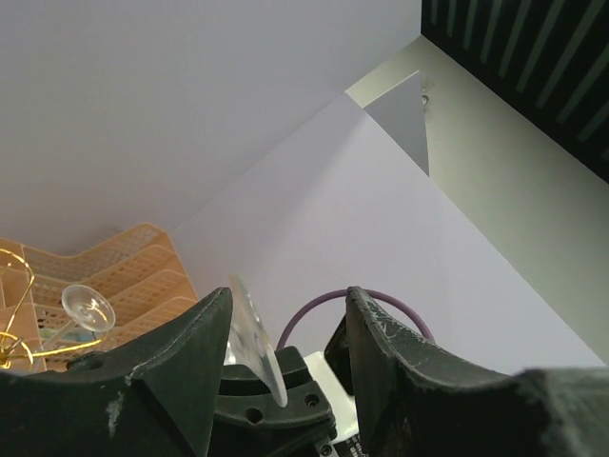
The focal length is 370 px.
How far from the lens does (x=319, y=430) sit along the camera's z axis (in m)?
0.188

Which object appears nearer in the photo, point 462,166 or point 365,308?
point 365,308

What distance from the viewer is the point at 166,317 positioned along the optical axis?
0.848 metres

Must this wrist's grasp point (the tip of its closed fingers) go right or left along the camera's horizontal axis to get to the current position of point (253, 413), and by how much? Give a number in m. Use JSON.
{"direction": "left", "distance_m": 0.019}

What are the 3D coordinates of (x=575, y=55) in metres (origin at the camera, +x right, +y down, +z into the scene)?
(1.272, -0.842, 1.751)

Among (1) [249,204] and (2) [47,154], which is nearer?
(2) [47,154]

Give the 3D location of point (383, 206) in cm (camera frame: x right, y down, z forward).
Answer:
(19.2, -6.7, 96.6)

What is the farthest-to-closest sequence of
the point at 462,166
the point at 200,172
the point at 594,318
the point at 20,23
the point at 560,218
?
the point at 462,166 > the point at 560,218 > the point at 594,318 > the point at 200,172 > the point at 20,23

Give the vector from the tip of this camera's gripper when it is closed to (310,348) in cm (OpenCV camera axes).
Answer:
(1.2, 26.6, 77.1)

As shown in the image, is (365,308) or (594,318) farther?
(594,318)

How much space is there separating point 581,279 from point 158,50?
2086 mm

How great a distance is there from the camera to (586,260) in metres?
1.855

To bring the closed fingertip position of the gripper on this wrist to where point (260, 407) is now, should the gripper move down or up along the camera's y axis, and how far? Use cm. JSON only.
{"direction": "down", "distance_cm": 6.2}

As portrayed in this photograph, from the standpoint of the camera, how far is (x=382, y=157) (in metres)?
0.999

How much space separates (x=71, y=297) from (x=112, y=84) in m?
0.451

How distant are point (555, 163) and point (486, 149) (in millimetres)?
367

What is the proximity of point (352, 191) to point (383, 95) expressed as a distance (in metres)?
0.431

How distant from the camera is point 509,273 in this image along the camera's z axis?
2.781ft

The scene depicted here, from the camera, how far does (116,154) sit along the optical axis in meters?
0.806

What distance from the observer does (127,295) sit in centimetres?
84.7

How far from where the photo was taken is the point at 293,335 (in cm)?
94.2

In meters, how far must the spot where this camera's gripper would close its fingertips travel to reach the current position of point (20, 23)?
0.666

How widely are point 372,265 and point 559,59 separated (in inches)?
66.73

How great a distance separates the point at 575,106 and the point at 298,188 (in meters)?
1.737

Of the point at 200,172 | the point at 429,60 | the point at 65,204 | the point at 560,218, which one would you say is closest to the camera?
the point at 65,204

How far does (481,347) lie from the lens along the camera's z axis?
0.824m

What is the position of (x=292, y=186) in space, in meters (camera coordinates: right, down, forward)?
(-0.047, -0.129, 1.052)
